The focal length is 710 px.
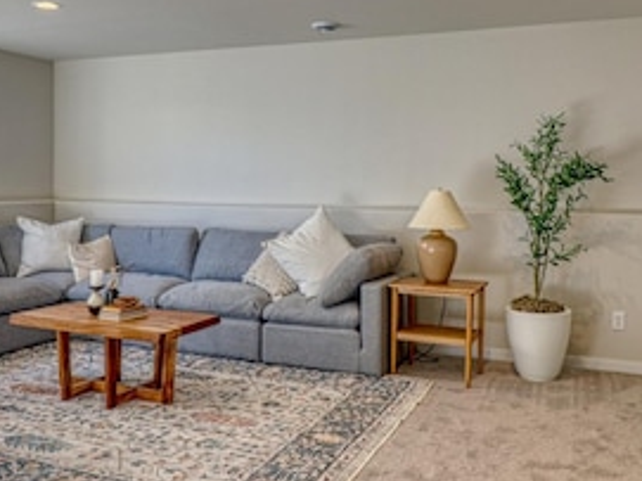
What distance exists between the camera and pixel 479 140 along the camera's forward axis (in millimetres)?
5249

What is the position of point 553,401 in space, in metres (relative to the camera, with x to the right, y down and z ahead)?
(1.33, 0.92, 4.23)

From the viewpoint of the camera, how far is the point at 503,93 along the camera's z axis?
516 centimetres

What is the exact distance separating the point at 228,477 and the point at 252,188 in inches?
129

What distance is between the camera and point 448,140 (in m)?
5.33

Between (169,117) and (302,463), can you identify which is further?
(169,117)

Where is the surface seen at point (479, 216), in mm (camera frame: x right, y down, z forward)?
(1142, -184, 5196)

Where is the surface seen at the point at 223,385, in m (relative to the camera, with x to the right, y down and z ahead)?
(-0.60, 0.87, 4.37)

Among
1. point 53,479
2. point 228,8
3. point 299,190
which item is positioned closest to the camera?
point 53,479

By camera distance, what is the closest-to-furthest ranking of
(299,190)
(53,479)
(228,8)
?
(53,479) → (228,8) → (299,190)

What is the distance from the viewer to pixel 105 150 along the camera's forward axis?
6505 millimetres

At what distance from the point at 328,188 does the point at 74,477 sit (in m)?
3.27

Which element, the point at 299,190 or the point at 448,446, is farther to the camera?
the point at 299,190

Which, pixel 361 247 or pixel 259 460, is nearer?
pixel 259 460

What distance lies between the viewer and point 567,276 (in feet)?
16.5

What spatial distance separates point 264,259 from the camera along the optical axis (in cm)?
528

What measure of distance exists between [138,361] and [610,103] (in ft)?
12.1

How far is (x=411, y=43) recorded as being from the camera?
538 centimetres

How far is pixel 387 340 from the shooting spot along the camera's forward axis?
474 cm

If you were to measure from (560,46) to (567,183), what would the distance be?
1025 millimetres

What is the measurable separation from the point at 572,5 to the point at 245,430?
326 cm

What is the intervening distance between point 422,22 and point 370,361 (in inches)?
92.7

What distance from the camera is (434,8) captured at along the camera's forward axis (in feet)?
14.8
